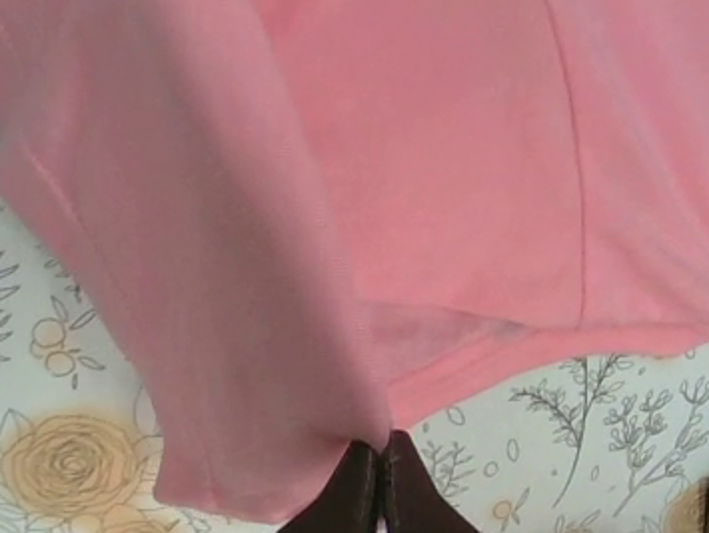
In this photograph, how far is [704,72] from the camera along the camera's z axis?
0.258m

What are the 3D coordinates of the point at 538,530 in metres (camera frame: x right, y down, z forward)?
(0.077, 0.110, 0.315)

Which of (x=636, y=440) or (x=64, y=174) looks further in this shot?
(x=636, y=440)

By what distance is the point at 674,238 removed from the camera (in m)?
0.275

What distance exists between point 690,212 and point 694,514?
0.148 m

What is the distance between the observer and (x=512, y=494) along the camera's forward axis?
0.304 metres

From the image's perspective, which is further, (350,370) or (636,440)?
(636,440)

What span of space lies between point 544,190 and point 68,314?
0.153 m

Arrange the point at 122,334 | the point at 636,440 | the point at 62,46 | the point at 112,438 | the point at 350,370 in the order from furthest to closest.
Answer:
1. the point at 636,440
2. the point at 112,438
3. the point at 122,334
4. the point at 62,46
5. the point at 350,370

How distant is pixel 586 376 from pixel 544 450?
0.034 meters

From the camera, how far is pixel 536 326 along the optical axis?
272mm

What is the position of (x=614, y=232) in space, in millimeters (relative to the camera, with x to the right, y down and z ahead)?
(90, -12, 271)

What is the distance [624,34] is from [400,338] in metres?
0.118

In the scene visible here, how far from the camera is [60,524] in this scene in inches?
10.13

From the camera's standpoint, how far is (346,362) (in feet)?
0.476

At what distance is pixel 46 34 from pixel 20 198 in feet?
0.146

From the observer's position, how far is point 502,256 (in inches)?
10.31

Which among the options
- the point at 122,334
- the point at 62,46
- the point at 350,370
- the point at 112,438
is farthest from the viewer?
the point at 112,438

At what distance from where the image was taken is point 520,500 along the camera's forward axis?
0.307m

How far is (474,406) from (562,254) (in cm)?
6.4

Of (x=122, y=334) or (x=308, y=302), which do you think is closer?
(x=308, y=302)

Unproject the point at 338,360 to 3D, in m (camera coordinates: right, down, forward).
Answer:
(-0.003, 0.018, 0.146)

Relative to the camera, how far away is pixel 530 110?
0.247 metres
